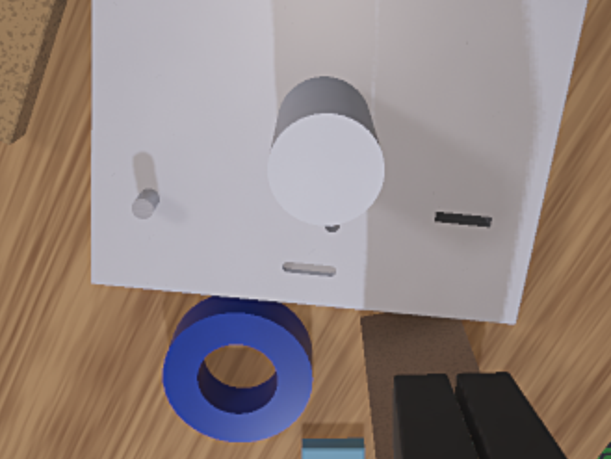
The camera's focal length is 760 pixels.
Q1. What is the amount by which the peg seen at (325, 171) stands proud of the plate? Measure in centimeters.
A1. 5.7

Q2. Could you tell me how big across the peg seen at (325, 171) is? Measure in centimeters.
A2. 3.3

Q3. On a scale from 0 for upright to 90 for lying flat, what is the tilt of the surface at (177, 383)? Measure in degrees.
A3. 90

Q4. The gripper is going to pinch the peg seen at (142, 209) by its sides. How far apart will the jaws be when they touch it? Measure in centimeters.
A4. 0.8

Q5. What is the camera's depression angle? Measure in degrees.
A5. 69

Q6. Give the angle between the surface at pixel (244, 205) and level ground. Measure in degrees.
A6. 0

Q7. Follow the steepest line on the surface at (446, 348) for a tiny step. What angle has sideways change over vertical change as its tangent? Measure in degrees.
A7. 0

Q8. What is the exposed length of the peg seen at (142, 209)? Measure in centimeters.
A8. 1.1

